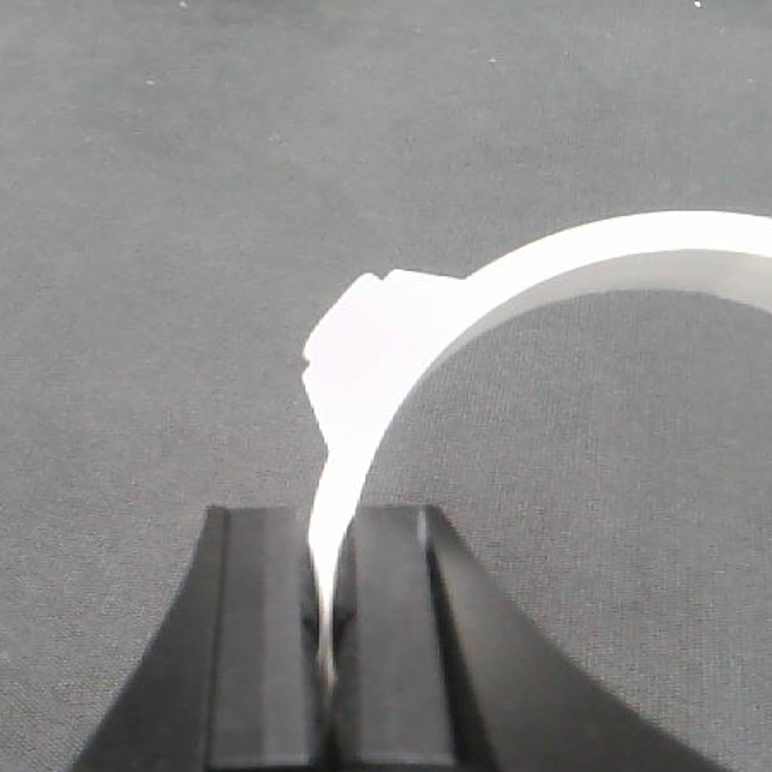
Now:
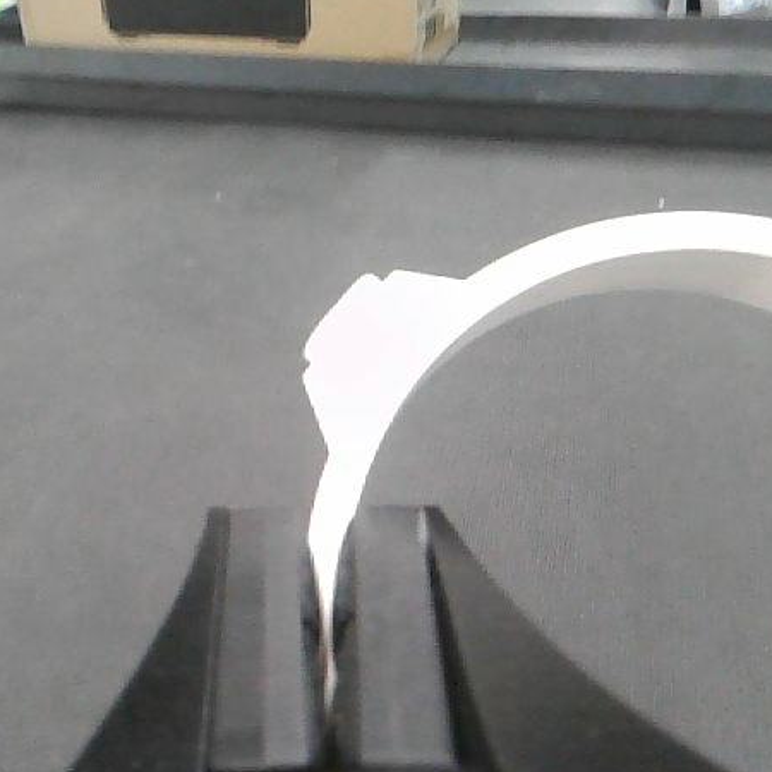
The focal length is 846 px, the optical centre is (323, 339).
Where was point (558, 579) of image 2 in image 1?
[570, 443]
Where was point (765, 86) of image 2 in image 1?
out of view
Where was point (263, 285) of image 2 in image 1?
[236, 109]
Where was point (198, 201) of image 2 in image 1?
[160, 10]
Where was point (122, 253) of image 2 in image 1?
[73, 73]
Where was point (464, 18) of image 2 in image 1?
out of view
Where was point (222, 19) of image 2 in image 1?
out of view
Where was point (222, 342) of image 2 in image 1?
[189, 177]
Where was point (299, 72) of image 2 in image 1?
out of view
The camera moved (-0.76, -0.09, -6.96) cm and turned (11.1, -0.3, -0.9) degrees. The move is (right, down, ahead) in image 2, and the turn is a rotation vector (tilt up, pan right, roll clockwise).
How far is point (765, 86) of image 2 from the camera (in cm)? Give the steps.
In image 1: out of view, so can't triangulate
Estimated depth ≈ 78.2 cm
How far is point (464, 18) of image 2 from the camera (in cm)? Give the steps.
In image 1: out of view, so can't triangulate
Estimated depth ≈ 107.0 cm
